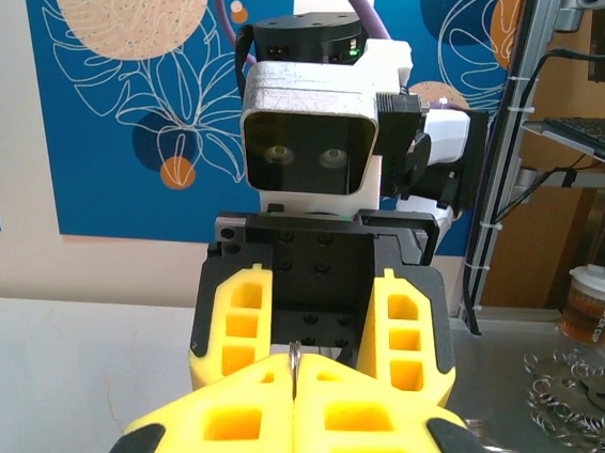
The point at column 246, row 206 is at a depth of 76.3 centimetres.
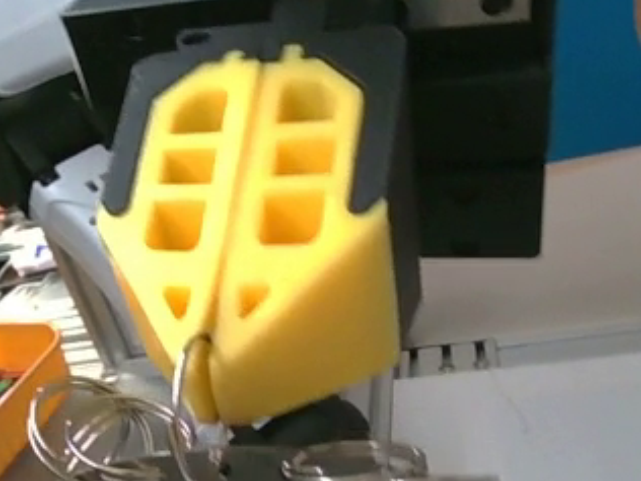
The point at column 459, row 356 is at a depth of 74.1 centimetres.
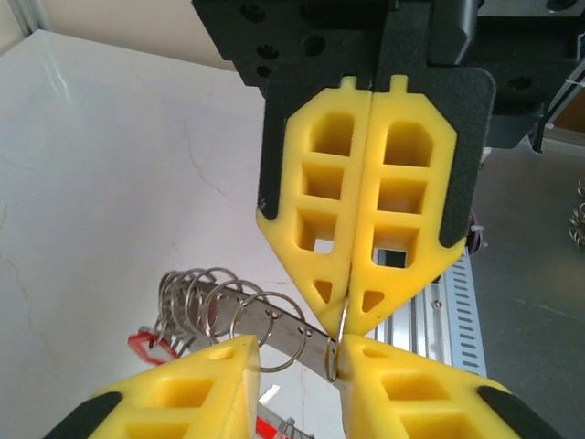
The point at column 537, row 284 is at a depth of 48.7 centimetres.
